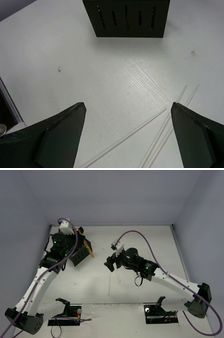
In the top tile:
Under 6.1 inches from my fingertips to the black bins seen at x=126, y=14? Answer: no
